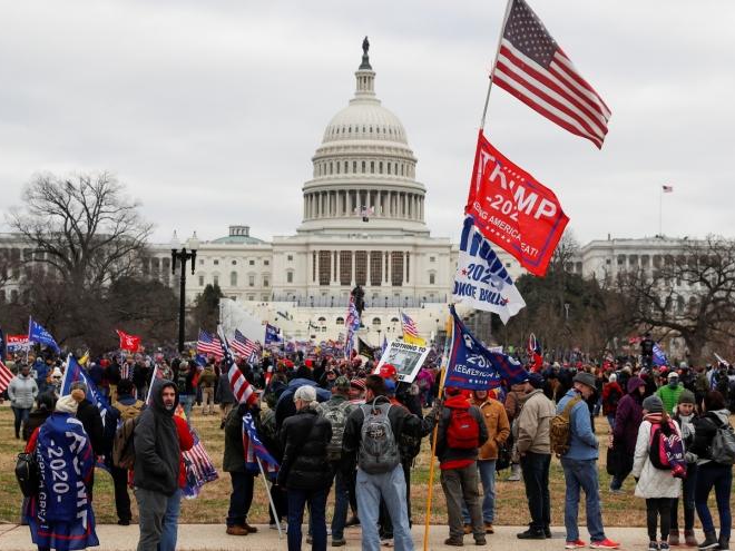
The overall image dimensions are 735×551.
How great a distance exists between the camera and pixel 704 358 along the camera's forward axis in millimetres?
57172

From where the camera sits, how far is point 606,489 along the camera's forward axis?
16.5 m

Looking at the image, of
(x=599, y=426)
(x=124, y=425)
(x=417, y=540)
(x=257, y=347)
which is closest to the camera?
(x=124, y=425)

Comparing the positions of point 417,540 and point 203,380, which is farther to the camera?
point 203,380

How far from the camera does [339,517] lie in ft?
40.5

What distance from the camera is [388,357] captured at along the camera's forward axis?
1961 centimetres

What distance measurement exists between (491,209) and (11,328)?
43944mm

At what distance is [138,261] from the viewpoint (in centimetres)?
7009

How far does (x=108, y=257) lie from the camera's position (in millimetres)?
65362

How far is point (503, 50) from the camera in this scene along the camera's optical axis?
479 inches

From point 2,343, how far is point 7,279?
28.6 m

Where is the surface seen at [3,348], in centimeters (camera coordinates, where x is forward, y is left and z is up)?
(3475, 904, -183)

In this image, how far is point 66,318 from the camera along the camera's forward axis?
49.9m

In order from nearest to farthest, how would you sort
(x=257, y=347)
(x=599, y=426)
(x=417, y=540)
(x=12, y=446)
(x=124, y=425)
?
(x=124, y=425) → (x=417, y=540) → (x=12, y=446) → (x=599, y=426) → (x=257, y=347)

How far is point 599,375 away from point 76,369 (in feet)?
64.5

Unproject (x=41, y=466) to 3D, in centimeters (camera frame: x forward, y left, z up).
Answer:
(1018, 238, -140)

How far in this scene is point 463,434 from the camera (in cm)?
1182

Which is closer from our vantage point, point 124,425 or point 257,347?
point 124,425

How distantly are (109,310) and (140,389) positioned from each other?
25867mm

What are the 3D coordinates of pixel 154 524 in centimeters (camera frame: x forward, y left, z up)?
(1009, 155, -181)

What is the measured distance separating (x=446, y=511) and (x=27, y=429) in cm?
447

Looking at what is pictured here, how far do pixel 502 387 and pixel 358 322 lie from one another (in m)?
27.1

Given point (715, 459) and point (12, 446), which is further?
point (12, 446)
